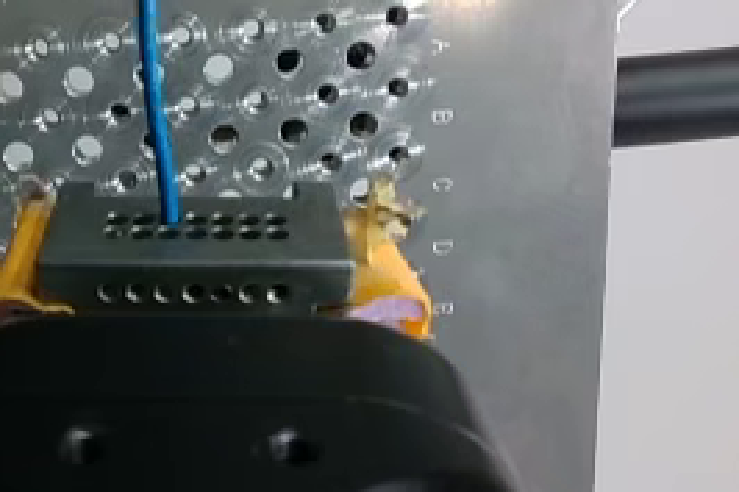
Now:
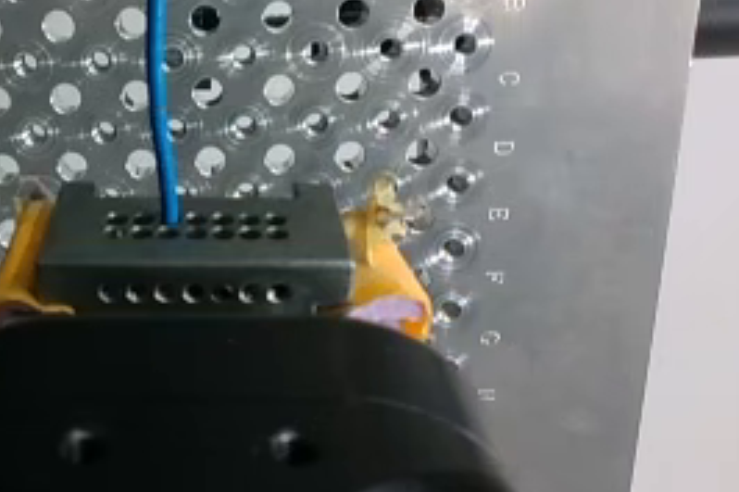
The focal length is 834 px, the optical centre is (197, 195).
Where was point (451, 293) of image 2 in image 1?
hidden
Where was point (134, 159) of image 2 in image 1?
hidden
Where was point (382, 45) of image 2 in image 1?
[324, 153]
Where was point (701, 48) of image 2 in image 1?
[622, 138]
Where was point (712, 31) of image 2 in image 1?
[631, 123]
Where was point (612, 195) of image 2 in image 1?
[549, 280]
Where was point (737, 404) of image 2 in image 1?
[688, 463]
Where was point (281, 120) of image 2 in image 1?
hidden
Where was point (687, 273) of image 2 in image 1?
[629, 343]
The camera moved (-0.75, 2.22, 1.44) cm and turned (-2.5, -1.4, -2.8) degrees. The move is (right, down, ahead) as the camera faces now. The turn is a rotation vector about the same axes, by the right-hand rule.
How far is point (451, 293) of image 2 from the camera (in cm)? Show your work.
In image 1: hidden, so can't triangulate
Estimated depth ≈ 27.6 cm
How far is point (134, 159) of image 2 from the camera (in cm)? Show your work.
In image 1: hidden, so can't triangulate
Estimated depth ≈ 24.9 cm
